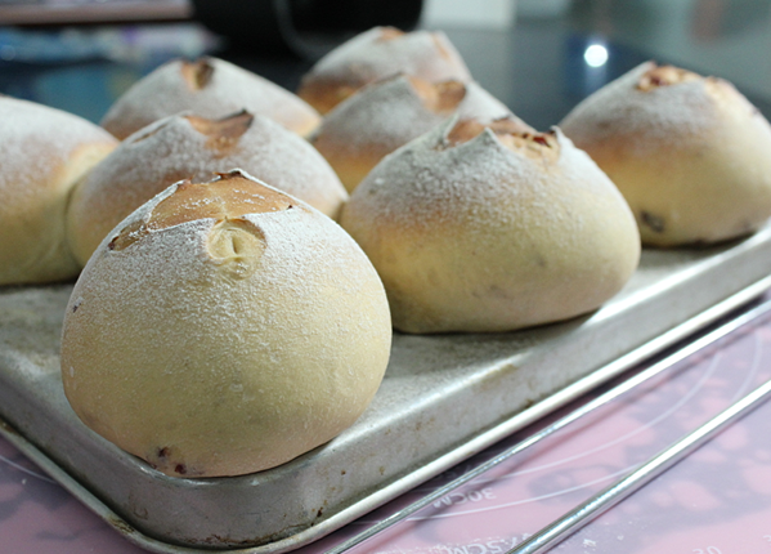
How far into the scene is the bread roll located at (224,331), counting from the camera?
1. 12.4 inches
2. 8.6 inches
1

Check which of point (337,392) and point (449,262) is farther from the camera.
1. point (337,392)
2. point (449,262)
2

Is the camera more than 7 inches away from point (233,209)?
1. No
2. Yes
2

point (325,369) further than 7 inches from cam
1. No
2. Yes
2

